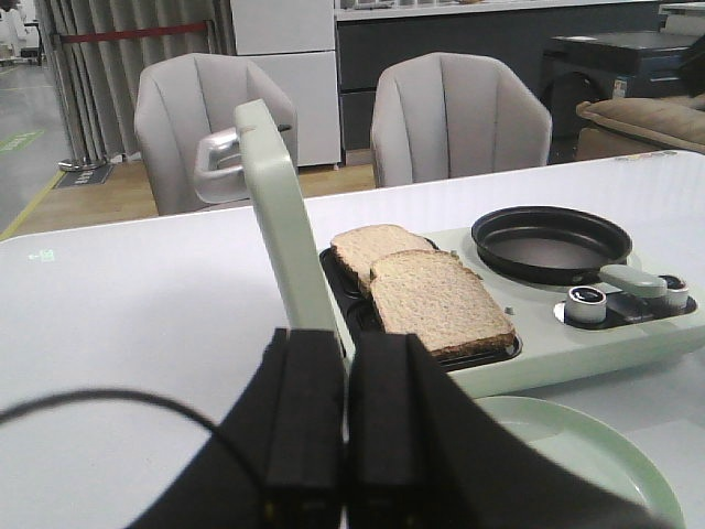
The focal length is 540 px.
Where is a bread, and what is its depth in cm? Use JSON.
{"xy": [426, 297], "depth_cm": 48.8}
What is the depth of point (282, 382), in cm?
9.4
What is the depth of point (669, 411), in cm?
45.6
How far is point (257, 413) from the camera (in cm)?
8.5
